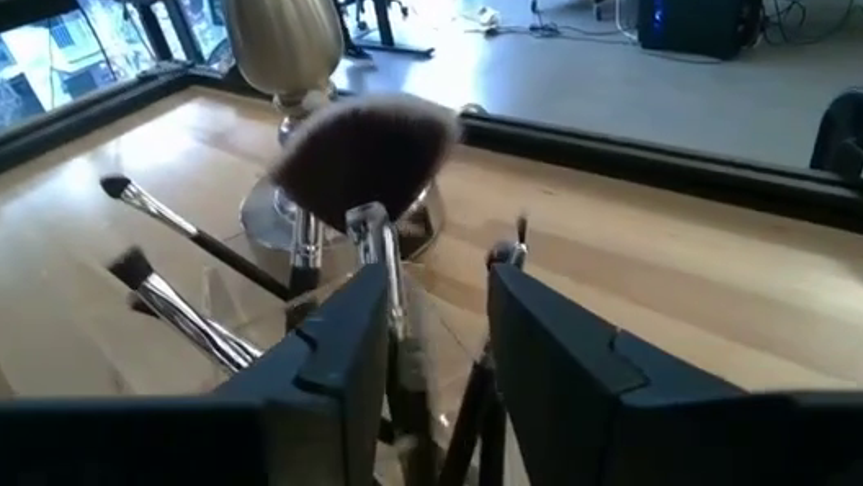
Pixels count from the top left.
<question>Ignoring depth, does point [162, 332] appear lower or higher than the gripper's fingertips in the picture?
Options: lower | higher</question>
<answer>lower</answer>
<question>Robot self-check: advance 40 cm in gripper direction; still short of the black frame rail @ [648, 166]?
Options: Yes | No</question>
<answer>No</answer>
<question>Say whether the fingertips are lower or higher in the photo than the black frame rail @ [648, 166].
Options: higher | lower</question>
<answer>lower</answer>
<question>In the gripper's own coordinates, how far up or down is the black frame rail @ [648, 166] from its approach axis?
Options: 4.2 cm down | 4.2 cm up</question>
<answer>4.2 cm down</answer>
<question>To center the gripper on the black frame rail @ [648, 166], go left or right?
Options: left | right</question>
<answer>right</answer>
